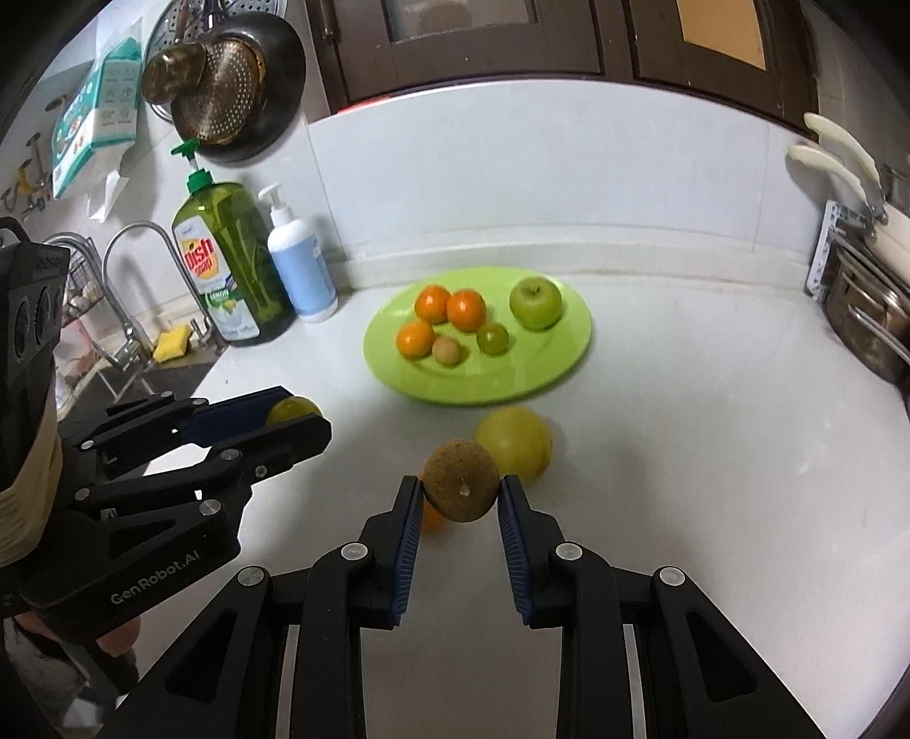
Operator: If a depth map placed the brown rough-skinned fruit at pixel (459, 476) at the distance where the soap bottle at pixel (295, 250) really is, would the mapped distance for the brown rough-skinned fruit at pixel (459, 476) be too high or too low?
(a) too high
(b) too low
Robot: (a) too high
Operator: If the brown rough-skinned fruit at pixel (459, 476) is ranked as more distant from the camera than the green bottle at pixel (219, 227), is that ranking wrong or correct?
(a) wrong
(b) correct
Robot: (a) wrong
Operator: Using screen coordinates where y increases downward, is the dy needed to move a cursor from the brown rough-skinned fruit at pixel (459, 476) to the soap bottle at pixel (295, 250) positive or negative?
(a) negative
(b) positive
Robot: (a) negative
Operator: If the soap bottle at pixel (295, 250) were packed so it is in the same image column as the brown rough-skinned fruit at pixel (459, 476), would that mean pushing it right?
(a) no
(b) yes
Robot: (b) yes
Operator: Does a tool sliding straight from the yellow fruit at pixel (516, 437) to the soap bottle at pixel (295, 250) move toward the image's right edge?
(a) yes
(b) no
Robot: (b) no
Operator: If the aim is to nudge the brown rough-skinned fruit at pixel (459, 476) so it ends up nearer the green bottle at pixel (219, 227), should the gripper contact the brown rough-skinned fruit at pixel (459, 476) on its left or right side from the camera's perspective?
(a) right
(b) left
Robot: (a) right
